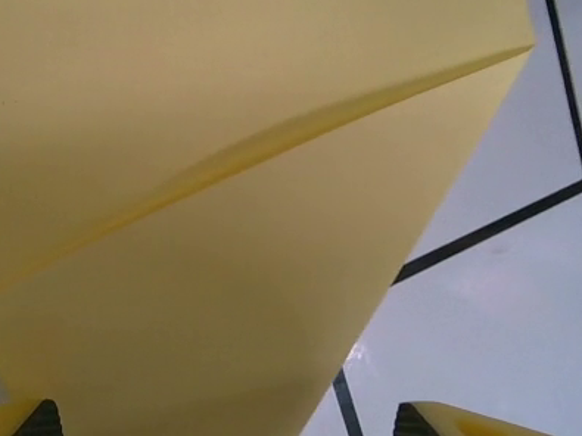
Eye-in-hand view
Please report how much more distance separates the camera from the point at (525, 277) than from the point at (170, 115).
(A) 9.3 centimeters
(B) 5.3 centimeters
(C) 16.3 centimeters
A
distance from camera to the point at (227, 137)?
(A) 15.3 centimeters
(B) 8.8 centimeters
B
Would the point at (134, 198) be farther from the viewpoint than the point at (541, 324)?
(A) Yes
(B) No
B
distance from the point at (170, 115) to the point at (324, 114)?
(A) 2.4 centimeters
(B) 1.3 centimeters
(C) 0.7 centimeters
A
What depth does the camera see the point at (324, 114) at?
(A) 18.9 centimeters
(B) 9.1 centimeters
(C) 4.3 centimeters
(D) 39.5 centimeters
B
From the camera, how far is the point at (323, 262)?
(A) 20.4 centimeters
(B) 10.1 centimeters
B
